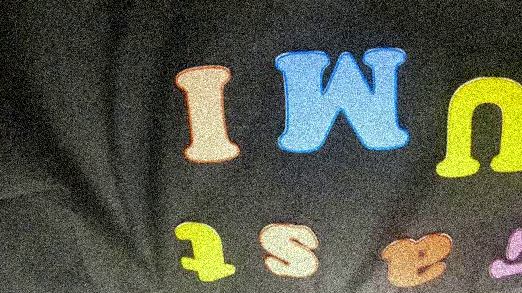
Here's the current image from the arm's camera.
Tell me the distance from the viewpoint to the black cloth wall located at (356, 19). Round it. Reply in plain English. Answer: The black cloth wall located at (356, 19) sits about 0.77 m away.
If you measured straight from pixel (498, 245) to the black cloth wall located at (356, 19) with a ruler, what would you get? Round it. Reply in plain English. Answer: Approximately 0.99 m.
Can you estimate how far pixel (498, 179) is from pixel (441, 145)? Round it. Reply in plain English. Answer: roughly 0.24 m
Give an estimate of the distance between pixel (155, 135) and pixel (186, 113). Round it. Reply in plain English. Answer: It's about 0.15 m.
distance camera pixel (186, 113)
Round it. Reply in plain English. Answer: Estimated at 0.96 m.
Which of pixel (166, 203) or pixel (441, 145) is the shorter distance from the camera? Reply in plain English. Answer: Pretty sure it's pixel (441, 145).
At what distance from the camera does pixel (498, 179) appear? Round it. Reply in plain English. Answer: Close to 0.76 m.
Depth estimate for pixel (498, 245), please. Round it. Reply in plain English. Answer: That's 0.81 m.
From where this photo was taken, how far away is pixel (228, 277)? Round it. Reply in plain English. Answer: It's roughly 1.06 m from the lens.
